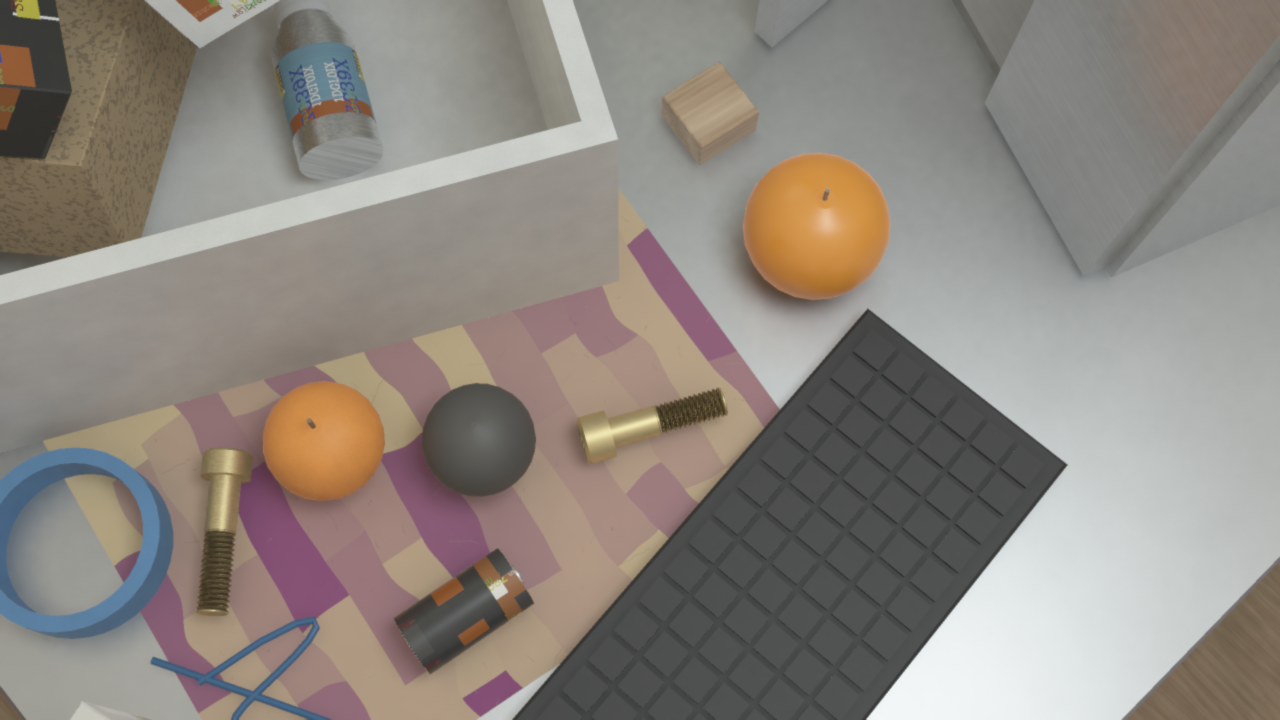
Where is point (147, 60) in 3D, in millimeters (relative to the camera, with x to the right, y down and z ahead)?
(-246, -149, 746)

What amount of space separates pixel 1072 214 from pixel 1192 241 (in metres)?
0.08

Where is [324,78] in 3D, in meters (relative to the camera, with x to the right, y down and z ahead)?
(-0.166, -0.148, 0.787)

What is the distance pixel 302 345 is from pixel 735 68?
28.9cm

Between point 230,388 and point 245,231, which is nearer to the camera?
point 245,231

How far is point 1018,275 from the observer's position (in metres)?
0.81

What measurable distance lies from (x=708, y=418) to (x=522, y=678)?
16.0 cm

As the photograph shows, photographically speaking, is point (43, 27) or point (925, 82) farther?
point (925, 82)

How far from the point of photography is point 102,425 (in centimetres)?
77.7

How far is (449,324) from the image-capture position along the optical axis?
0.79 m

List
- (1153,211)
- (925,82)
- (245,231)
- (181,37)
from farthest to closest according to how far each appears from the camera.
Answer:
(925,82)
(181,37)
(1153,211)
(245,231)

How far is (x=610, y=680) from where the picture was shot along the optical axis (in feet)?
2.38

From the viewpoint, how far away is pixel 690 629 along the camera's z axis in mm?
731

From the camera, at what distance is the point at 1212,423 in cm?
78.4

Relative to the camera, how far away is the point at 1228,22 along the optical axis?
593mm

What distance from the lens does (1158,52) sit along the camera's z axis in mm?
649

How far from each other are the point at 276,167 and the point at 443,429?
0.20 metres
